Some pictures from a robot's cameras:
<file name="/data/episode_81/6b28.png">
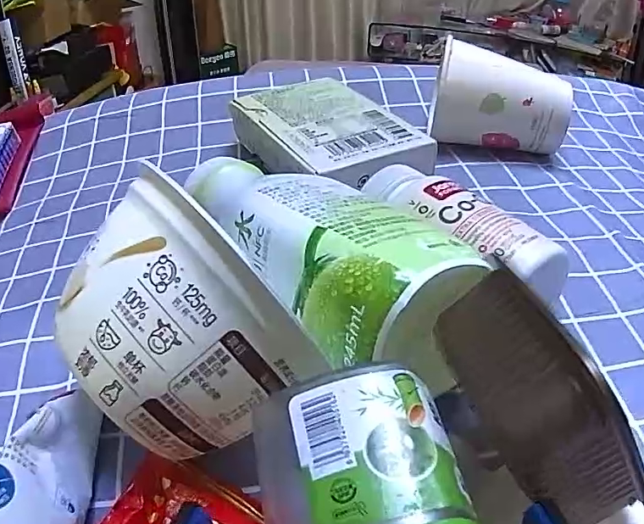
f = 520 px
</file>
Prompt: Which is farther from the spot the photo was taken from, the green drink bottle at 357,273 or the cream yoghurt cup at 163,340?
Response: The green drink bottle.

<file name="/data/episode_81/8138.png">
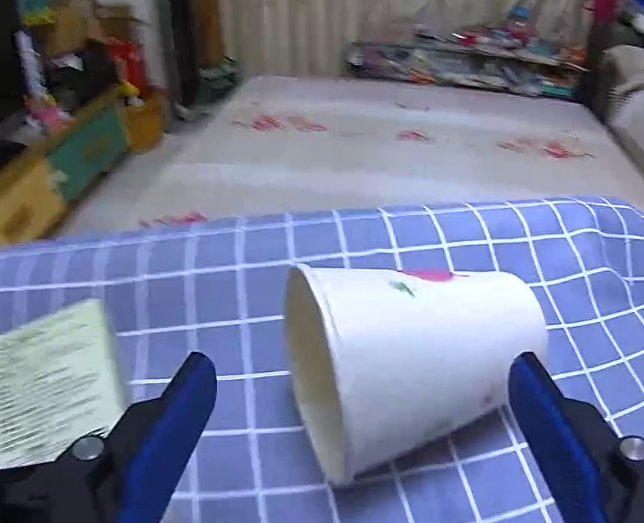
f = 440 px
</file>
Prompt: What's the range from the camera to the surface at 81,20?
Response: ~145.4cm.

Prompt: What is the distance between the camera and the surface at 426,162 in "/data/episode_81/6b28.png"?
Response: ~27.2cm.

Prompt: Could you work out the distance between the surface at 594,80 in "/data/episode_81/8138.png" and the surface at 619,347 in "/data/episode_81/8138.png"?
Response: ~219.4cm.

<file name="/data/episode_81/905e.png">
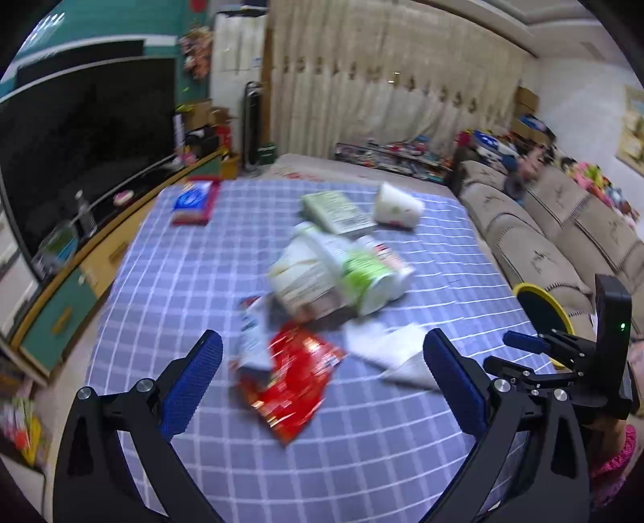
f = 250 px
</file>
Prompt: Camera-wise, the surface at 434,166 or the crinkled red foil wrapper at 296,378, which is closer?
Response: The crinkled red foil wrapper at 296,378.

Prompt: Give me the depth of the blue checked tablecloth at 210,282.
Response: ~28.4cm.

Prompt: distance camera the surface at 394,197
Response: ~39.7cm.

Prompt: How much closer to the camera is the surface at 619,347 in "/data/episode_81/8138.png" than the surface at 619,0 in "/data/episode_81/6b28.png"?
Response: 202.4cm.

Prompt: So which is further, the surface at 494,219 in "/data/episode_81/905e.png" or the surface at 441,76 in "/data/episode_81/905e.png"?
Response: The surface at 441,76 in "/data/episode_81/905e.png".

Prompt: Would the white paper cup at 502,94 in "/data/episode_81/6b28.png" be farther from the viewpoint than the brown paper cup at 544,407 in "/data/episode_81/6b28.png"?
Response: Yes.

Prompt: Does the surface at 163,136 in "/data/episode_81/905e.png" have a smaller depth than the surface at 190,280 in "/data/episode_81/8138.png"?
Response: No.

